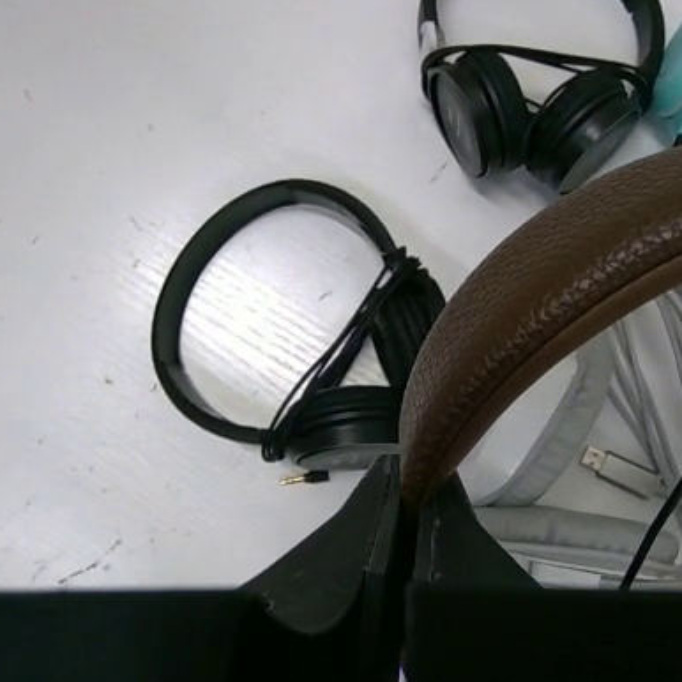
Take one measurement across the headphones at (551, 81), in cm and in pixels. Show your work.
Real size: about 13.2 cm
Edge pixels: (423, 81), (652, 81)
Apparent size = 652 - 423 = 229 px
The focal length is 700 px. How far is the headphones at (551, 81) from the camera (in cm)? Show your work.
Distance from the camera = focal length * real size / apparent size = 700 * 13.2 / 229 = 40.3 cm
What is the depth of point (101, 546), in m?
0.389
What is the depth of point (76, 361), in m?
0.391
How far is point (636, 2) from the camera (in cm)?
42.5
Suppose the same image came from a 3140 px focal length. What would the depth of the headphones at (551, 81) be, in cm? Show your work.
Distance from the camera = focal length * real size / apparent size = 3140 * 13.2 / 229 = 181.0 cm
